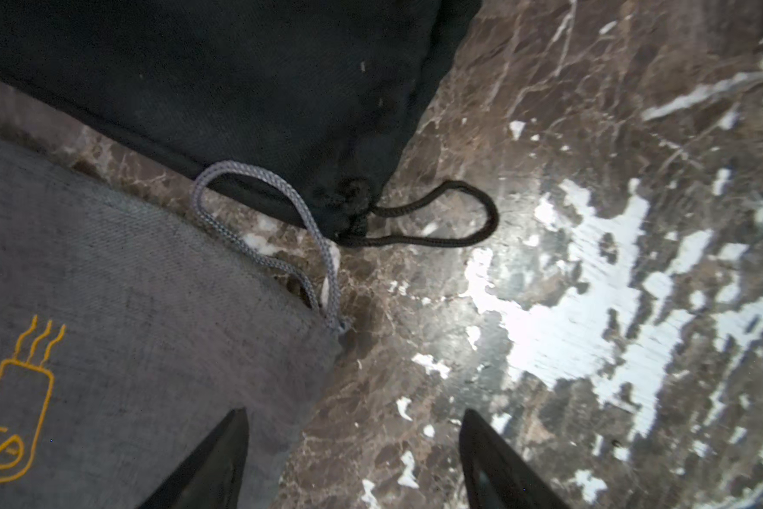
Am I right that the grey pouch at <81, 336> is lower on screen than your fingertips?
No.
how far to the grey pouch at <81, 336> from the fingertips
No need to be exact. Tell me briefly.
Looks like 112 mm.
